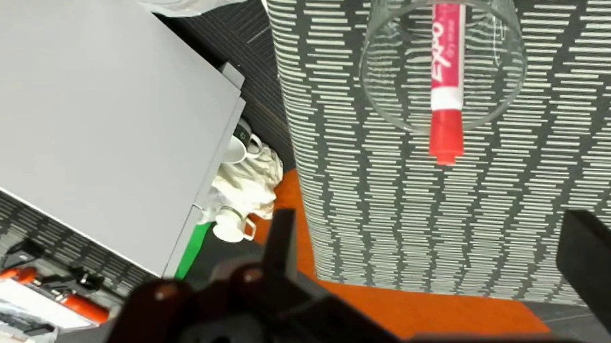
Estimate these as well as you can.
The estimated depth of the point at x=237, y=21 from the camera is 98.6 cm.
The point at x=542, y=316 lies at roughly 170.0 cm from the camera.
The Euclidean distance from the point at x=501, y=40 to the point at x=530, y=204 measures 19.4 cm.
